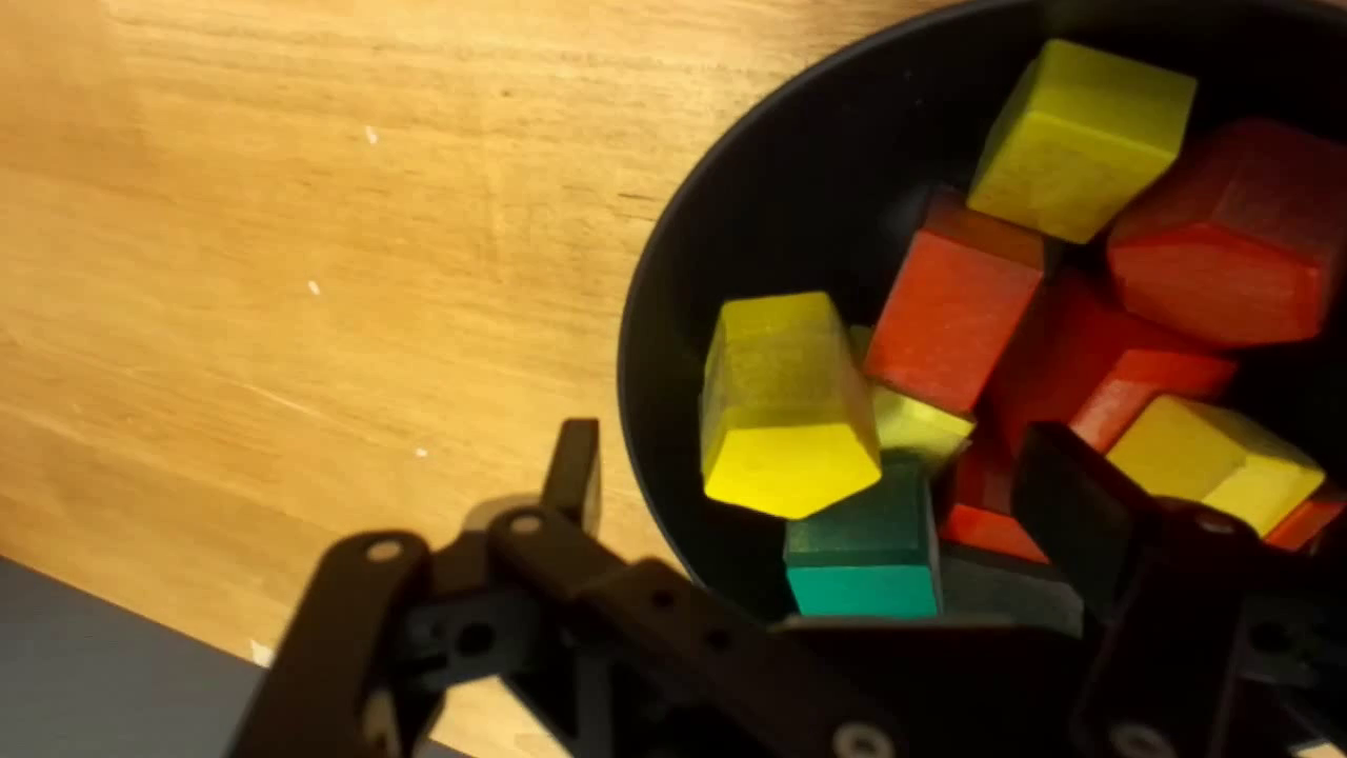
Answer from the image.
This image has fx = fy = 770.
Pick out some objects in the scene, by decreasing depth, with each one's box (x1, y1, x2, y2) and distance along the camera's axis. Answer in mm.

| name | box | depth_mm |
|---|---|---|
| black bowl | [618, 0, 1347, 620] | 184 |
| yellow wooden block | [848, 325, 976, 474] | 183 |
| red wooden block | [940, 432, 1049, 564] | 182 |
| green wooden block | [784, 451, 941, 619] | 171 |
| red wooden block | [982, 273, 1235, 452] | 169 |
| red wooden block | [864, 190, 1044, 415] | 163 |
| yellow wooden block | [1107, 396, 1325, 536] | 152 |
| yellow wooden block | [701, 293, 880, 519] | 150 |
| yellow wooden block | [967, 40, 1197, 243] | 139 |
| red wooden block | [1108, 119, 1347, 346] | 137 |

